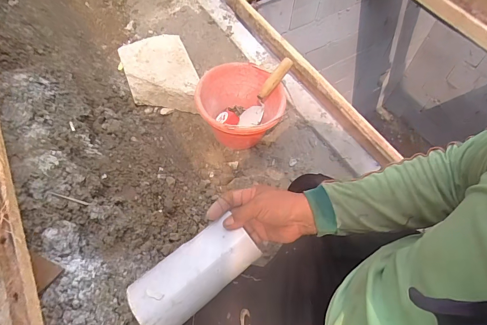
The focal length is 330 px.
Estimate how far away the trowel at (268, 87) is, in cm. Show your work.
Endpoints: (292, 61), (244, 126)
True size: about 23.3 cm
Apparent size = sqrt((292 - 244)^2 + (126 - 61)^2) = 81 px
Depth = focal length * true size / apparent size = 330 * 23.3 / 81 = 94.9 cm
